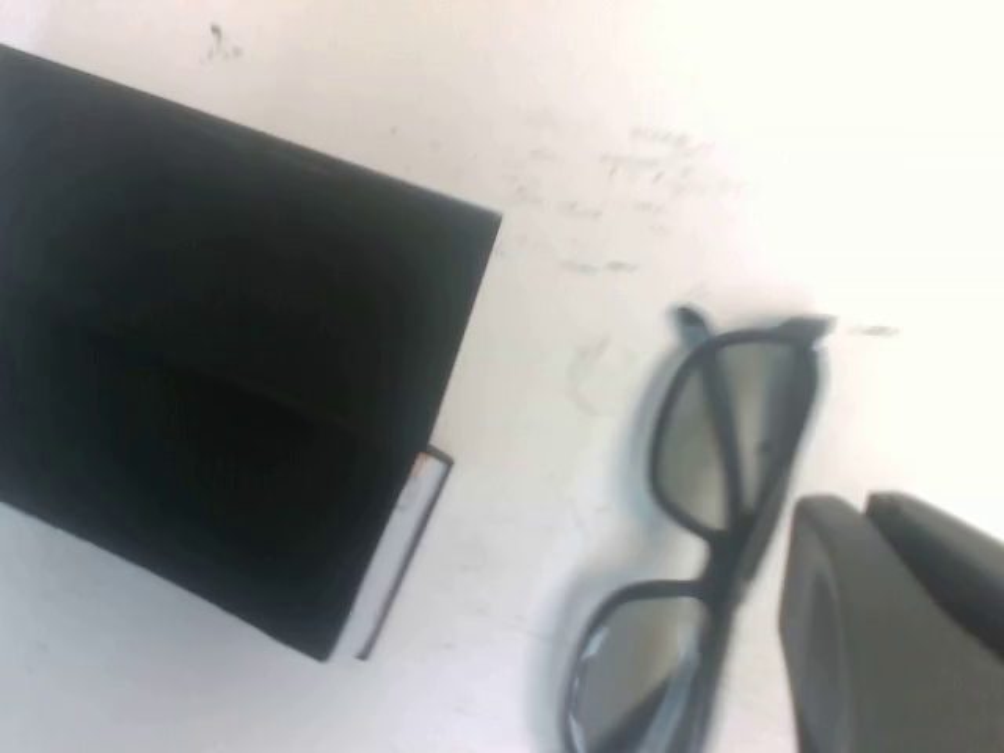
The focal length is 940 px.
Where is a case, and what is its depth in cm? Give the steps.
Pixel: (221, 361)
Edges: (113, 552), (255, 132)
Apparent size = sqrt((255 - 113)^2 + (552 - 132)^2) = 443 px
Physical size: about 13.0 cm
Distance = focal length * physical size / apparent size = 940 * 13.0 / 443 = 27.6 cm
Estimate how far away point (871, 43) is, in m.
0.302
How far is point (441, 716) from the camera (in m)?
0.291
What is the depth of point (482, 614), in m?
0.294
